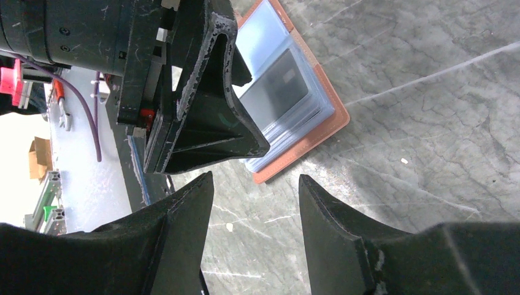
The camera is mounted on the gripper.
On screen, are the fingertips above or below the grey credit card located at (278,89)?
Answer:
below
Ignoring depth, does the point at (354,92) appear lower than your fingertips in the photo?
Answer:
no
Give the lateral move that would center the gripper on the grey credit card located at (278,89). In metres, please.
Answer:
0.017 metres right
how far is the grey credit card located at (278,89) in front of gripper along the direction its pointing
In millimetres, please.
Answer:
97 millimetres
